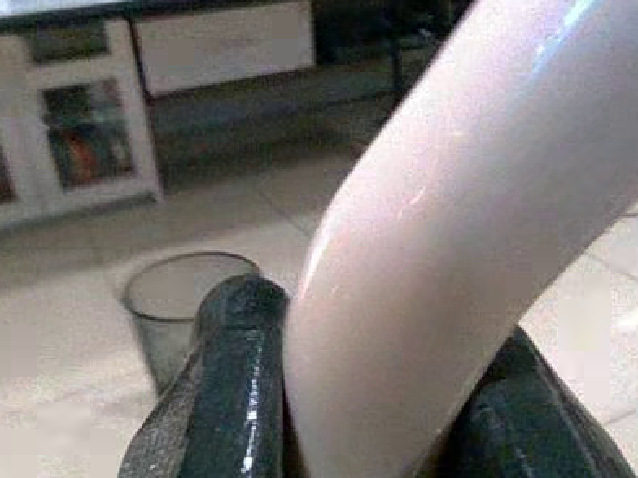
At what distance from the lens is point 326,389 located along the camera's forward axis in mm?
62

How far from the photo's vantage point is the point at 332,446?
64mm

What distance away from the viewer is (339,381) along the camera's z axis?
6.1cm

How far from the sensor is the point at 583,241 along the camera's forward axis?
7.8cm

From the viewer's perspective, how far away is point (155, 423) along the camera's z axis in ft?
0.209

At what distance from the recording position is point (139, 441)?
6.2 cm

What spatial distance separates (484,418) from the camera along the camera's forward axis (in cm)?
6.2

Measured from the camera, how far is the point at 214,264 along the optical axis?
1100mm

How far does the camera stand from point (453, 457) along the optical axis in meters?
0.065

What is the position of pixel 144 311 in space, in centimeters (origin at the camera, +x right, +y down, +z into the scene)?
(-28.6, 11.9, 106.1)
